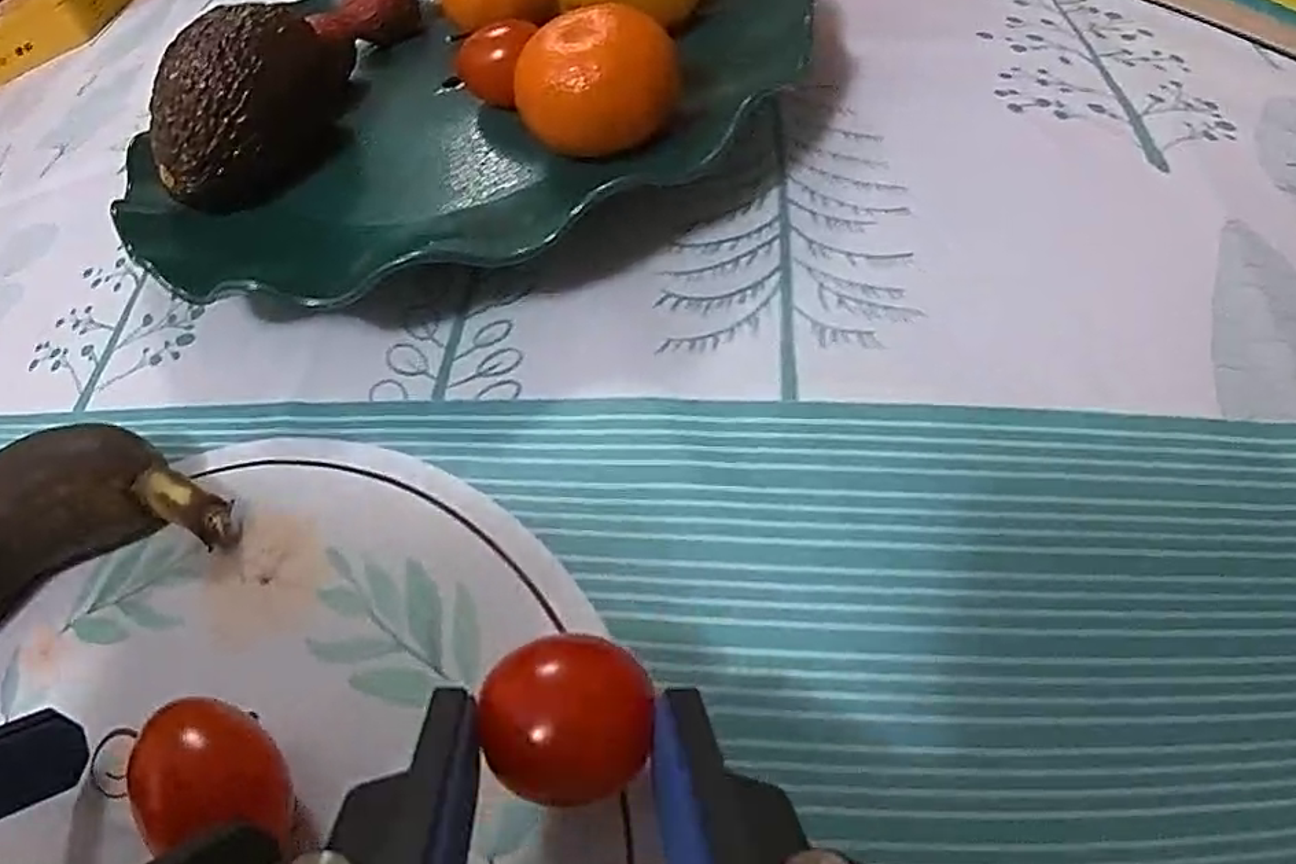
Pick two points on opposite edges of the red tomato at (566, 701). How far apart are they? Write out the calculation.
Physical span ≈ 2.6 cm
Edges: (566, 633), (566, 805)
Span in pixels = 805 − 633 = 172 px
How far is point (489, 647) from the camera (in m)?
0.158
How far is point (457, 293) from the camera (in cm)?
21.2
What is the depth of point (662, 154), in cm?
20.7
